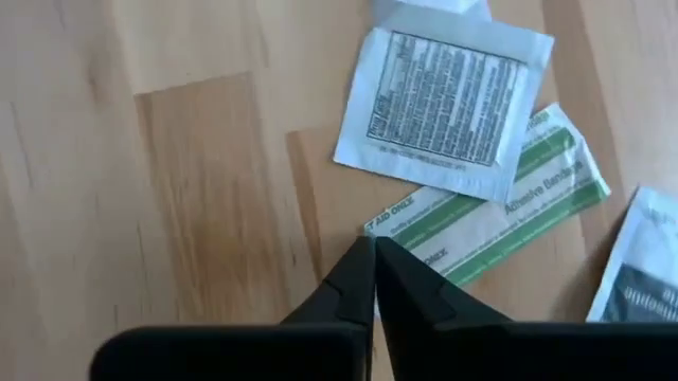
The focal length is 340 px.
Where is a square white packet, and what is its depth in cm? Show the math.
Position in the image: (445, 101)
Endpoints: (355, 71), (529, 115)
Apparent size = sqrt((529 - 355)^2 + (115 - 71)^2) = 179 px
Real size ≈ 5.6 cm
Distance from the camera = focal length * real size / apparent size = 340 * 5.6 / 179 = 10.6 cm
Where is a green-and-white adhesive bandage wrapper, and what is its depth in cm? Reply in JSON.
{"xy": [498, 216], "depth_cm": 10.8}
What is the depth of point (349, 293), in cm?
6.8
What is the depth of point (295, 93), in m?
0.10
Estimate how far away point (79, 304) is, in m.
0.10
